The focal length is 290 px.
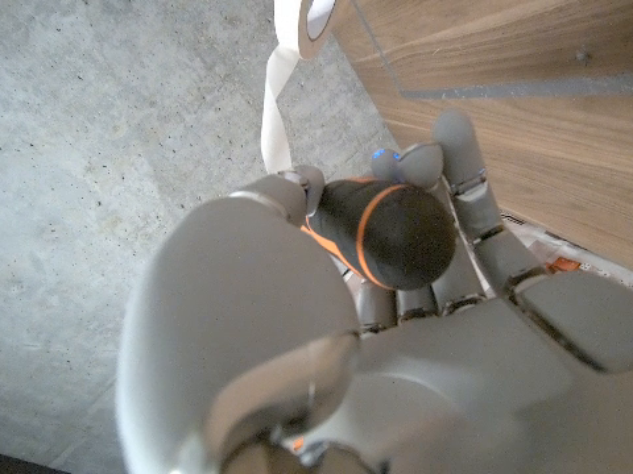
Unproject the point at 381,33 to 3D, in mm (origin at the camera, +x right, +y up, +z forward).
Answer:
(125, 349, 545)

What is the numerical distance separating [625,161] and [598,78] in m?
0.09

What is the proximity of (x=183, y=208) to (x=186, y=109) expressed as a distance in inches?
9.48

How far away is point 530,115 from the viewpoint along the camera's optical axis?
1.122 feet

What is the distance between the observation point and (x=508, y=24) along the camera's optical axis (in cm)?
29.3

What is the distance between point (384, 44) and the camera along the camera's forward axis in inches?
22.17

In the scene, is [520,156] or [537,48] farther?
[520,156]

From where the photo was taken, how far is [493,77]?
14.13 inches

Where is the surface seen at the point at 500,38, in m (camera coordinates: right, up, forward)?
(0.209, 0.206, 0.314)

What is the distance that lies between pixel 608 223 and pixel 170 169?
915mm

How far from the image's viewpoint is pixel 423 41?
444 millimetres

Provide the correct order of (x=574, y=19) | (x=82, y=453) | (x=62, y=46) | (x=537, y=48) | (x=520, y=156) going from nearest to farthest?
1. (x=574, y=19)
2. (x=537, y=48)
3. (x=520, y=156)
4. (x=62, y=46)
5. (x=82, y=453)

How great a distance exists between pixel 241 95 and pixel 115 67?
0.27m

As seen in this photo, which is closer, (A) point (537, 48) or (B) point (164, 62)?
(A) point (537, 48)

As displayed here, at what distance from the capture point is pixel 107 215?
84.8cm

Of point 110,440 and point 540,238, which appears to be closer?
point 540,238

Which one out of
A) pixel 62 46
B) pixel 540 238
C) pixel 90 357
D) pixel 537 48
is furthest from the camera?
pixel 90 357

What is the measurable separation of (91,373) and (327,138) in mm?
1004

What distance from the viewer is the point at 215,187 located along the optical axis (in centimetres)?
86.6

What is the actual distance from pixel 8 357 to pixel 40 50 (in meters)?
0.78

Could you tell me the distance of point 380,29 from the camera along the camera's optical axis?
1.769 feet

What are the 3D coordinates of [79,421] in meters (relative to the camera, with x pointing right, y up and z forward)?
(-0.781, -0.571, 1.066)

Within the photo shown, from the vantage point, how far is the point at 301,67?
0.79 meters
